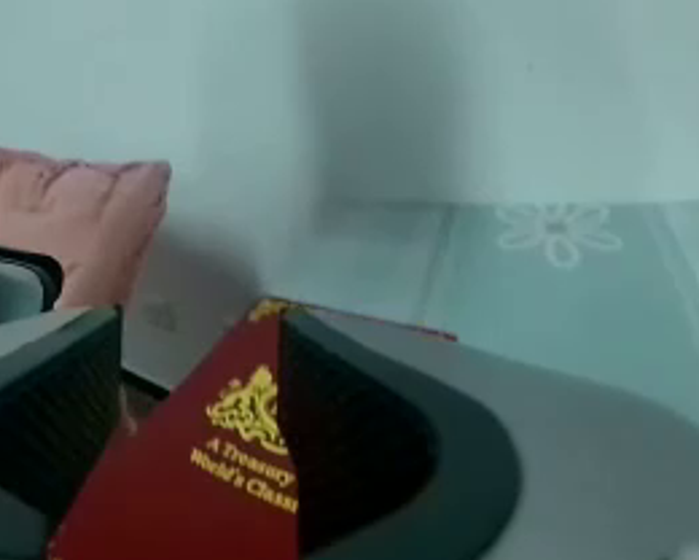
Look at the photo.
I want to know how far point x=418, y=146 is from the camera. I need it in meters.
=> approximately 0.57 m
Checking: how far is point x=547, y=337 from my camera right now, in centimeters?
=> approximately 40 cm
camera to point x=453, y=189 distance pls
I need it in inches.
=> approximately 23 in
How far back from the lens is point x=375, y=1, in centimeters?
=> approximately 46 cm
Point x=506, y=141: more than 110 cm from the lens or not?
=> no
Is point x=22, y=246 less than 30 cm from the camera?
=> no
